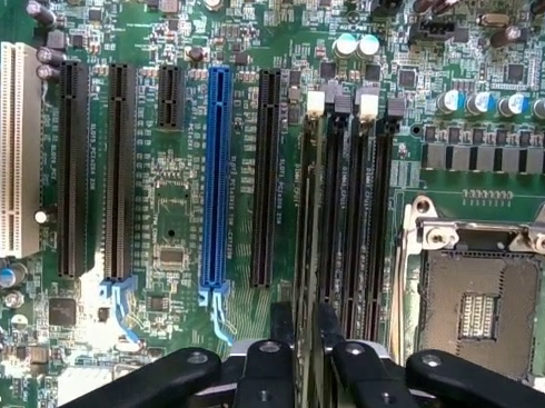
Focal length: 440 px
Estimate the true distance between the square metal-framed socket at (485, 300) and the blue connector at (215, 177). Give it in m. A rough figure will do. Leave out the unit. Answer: 0.13
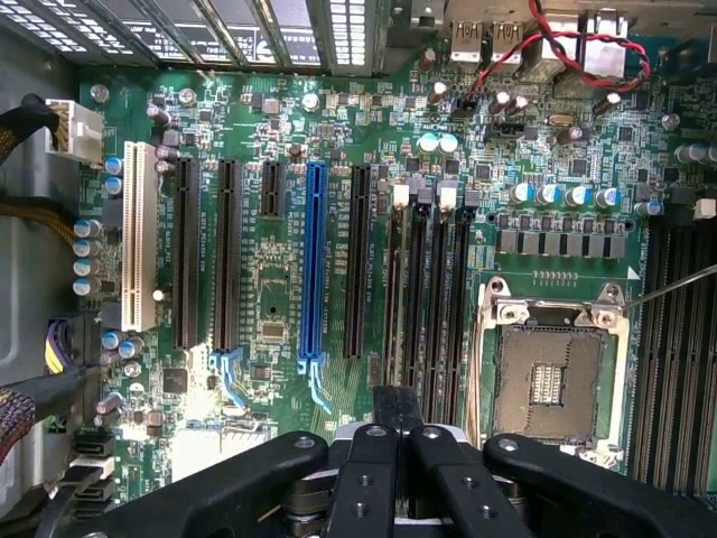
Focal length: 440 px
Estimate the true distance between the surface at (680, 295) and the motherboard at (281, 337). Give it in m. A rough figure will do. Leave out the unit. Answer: 0.19
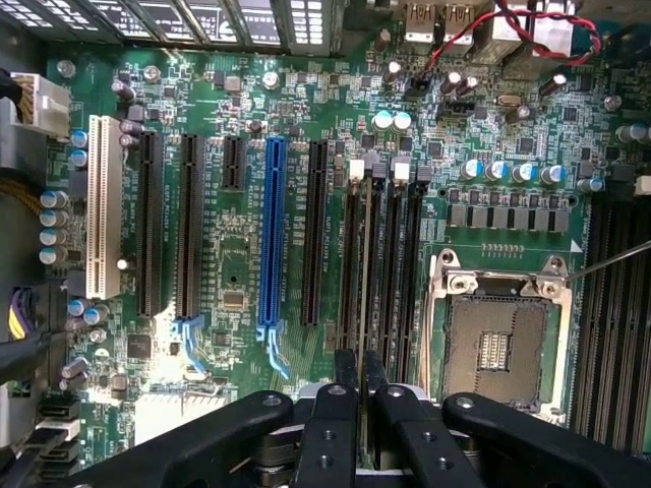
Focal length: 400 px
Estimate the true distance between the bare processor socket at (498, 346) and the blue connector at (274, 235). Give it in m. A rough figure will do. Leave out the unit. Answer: 0.13
